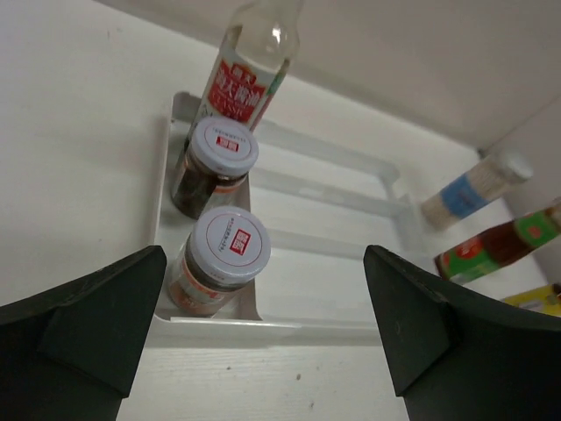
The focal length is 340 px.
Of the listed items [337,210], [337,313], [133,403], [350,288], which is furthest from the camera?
[337,210]

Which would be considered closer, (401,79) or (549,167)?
(401,79)

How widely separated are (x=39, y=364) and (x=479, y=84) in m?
0.825

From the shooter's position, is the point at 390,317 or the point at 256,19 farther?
the point at 256,19

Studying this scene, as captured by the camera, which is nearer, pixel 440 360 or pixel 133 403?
pixel 440 360

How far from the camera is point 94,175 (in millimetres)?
339

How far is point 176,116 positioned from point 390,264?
0.368 m

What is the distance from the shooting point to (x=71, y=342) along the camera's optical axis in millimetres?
84

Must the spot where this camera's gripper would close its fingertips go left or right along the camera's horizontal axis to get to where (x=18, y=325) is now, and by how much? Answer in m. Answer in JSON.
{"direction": "left", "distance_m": 0.046}

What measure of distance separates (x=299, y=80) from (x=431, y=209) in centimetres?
32.2

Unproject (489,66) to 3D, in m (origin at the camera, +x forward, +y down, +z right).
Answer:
(0.648, -0.286, 0.413)

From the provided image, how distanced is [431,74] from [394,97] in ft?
0.259

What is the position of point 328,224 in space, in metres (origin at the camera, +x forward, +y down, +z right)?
(0.449, 0.012, 0.071)

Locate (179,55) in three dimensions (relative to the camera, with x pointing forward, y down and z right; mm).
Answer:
(497, -234, -139)

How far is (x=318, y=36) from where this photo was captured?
0.578m

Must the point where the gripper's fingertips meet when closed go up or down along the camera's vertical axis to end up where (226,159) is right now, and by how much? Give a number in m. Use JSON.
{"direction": "up", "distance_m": 0.065}

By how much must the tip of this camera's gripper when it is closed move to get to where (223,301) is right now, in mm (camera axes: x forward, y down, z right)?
(132, 54, -37)

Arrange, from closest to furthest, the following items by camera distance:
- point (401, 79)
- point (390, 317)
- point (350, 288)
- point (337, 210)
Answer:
point (390, 317) → point (350, 288) → point (337, 210) → point (401, 79)

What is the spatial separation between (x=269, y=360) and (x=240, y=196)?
17.3cm

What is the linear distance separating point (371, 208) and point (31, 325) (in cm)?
46.8

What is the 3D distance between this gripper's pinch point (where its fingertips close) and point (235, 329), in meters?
0.168

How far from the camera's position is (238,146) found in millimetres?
312

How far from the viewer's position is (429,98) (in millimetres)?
709

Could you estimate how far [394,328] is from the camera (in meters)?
0.113

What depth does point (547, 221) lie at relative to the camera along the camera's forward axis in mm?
390

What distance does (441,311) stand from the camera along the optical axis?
0.081m

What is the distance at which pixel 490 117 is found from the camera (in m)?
0.765
